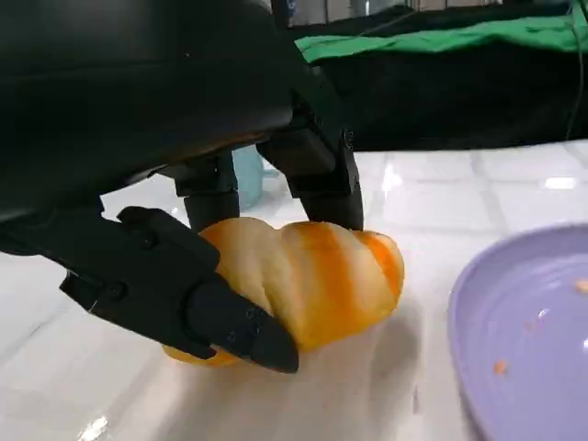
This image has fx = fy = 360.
At what distance from the camera does the spot at pixel x=378, y=377 appear (centimetres)?
Answer:
Maybe 15.4 cm.
how far away is the spot at pixel x=422, y=56 from the camera in this shot
(in centimetres)
Answer:
Close to 52.6 cm.
Please determine how far apart the spot at pixel x=559, y=90 and the spot at pixel x=229, y=100 are. (in centimetres)
Answer:
I'd say 59.3 cm.
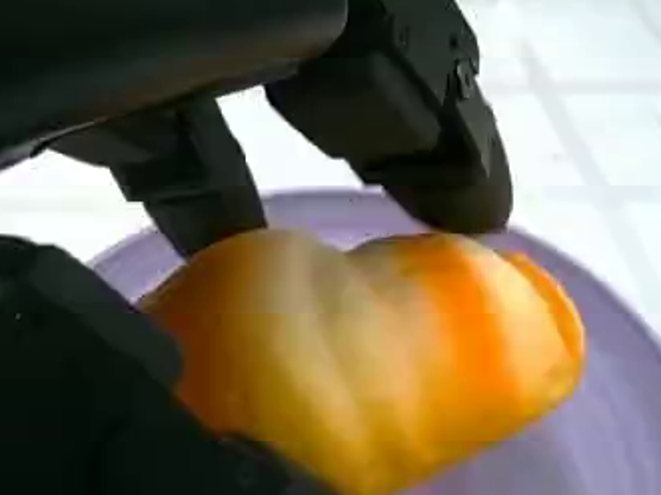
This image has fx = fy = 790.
At what distance from the camera does the spot at pixel x=8, y=180 appear (centimetres)?
Answer:
Maybe 32.2 cm.
how far away is the spot at pixel x=626, y=38 from the camera in this shot
(in centimetres)
Answer:
Close to 43.7 cm.
Please determine how far apart the spot at pixel x=98, y=168 and the spot at pixel x=56, y=190 are. (in centimetres)
Answer:
I'd say 2.0 cm.
